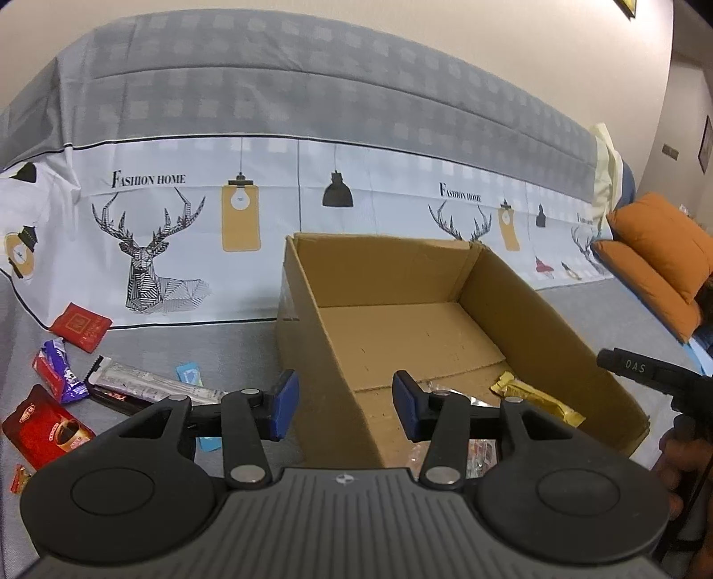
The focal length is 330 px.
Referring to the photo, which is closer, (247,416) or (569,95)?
(247,416)

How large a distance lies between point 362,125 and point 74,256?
0.552 meters

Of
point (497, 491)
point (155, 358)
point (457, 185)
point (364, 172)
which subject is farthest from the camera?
point (457, 185)

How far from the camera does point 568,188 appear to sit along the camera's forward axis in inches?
34.07

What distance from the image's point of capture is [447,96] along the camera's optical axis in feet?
1.988

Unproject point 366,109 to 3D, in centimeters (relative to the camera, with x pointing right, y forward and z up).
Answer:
(3.7, 55.8, 36.1)

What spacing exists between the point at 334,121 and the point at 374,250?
1.017 ft

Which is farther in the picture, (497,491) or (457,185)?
(457,185)

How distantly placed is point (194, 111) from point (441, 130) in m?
0.499

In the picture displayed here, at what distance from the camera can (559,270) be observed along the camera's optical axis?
0.796 meters

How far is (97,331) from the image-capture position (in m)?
0.328

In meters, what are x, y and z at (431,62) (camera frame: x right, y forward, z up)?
(0.182, 0.561, 0.509)

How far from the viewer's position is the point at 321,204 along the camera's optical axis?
556 mm

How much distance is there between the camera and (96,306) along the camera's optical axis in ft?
1.183

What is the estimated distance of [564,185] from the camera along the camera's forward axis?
852 mm

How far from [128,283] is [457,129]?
710 mm

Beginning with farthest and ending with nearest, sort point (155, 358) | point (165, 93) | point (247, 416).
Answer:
point (165, 93)
point (155, 358)
point (247, 416)

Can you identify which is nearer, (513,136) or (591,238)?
(513,136)

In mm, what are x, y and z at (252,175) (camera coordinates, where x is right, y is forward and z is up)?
(-156, 507, 206)

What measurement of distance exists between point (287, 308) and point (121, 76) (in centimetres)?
50.3

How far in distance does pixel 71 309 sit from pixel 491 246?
2.689 ft

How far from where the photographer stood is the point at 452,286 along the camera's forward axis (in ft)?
1.594

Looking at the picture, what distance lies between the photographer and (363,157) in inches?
22.99
